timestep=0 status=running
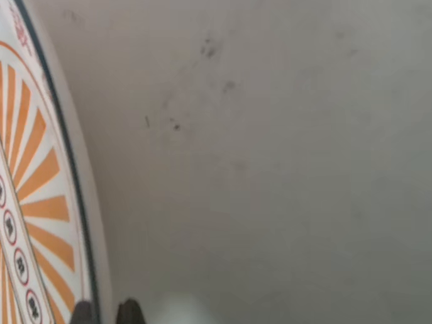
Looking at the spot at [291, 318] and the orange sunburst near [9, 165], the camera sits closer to the spot at [291, 318].
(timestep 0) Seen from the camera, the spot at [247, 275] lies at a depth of 9.8 centimeters.
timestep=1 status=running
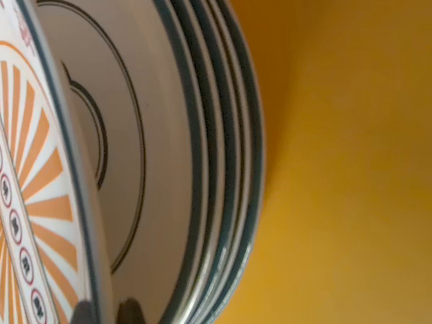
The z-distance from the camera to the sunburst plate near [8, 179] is 14.3 centimeters.
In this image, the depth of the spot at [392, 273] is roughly 14.9 centimeters.
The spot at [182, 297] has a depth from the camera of 12.9 centimeters.
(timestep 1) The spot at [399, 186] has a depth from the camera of 14.3 centimeters.
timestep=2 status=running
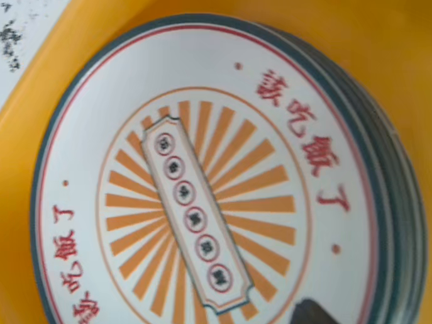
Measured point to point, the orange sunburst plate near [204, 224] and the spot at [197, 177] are 2.0 centimeters apart.
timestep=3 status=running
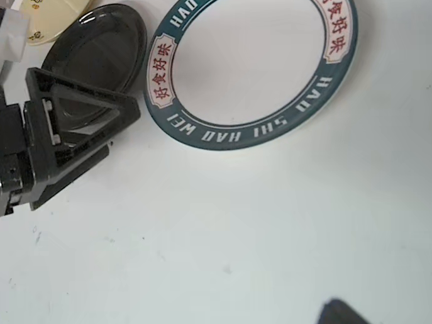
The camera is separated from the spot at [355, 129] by 31.9 centimeters.
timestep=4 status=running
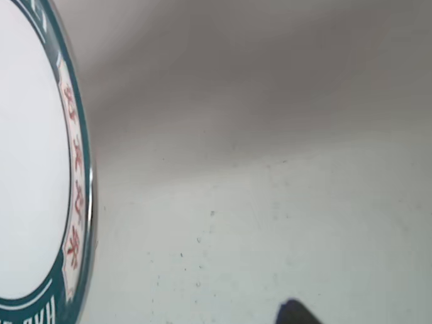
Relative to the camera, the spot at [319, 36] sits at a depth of 32.0 centimeters.
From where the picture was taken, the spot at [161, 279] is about 35.8 centimeters away.
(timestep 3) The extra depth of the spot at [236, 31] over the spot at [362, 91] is 5.8 centimeters.
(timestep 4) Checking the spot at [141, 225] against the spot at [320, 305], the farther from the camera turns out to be the spot at [141, 225].
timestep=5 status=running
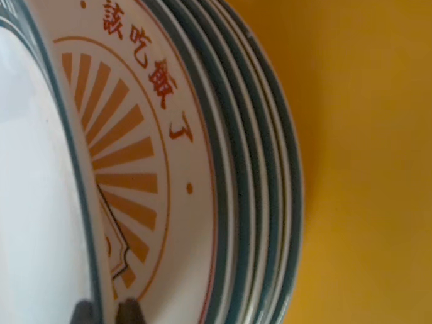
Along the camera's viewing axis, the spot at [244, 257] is 13.1 centimeters out.
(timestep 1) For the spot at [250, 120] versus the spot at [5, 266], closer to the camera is the spot at [250, 120].
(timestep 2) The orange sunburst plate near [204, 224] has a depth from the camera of 21.2 centimeters.
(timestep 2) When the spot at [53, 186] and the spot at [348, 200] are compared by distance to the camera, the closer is the spot at [348, 200].
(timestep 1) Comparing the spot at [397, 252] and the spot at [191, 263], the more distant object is the spot at [397, 252].
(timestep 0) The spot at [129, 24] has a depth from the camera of 10.6 centimeters.
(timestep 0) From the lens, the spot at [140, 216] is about 11.5 centimeters away.
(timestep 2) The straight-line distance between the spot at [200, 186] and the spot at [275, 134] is 4.3 centimeters.
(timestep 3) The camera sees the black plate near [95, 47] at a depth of 44.5 centimeters.
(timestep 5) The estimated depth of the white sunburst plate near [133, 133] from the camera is 14.3 centimeters.
